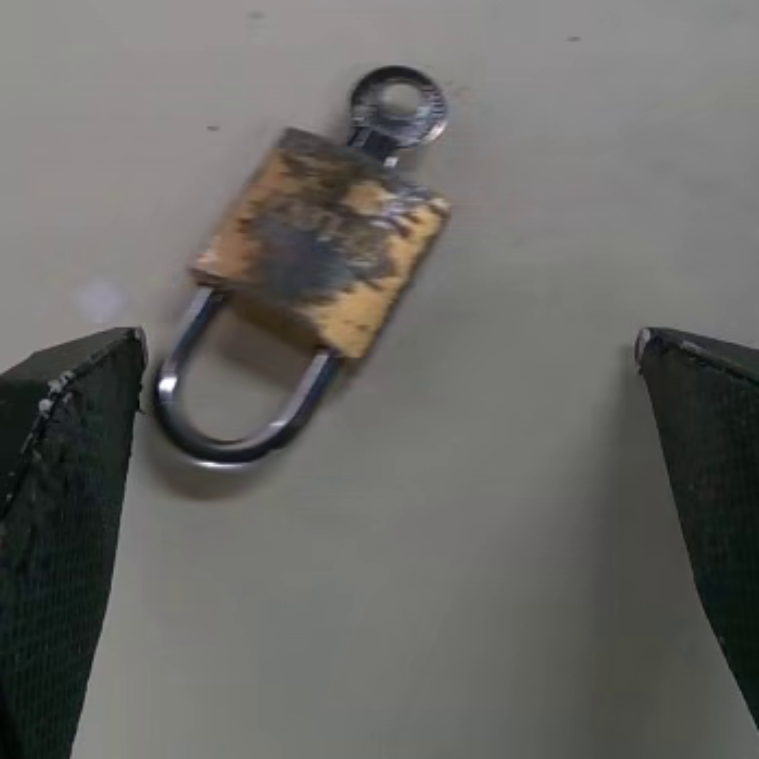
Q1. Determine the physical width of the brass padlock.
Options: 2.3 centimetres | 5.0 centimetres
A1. 2.3 centimetres

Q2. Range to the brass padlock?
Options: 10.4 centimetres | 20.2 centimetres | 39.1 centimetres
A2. 10.4 centimetres

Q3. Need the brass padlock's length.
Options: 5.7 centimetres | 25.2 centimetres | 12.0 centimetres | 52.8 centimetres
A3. 5.7 centimetres

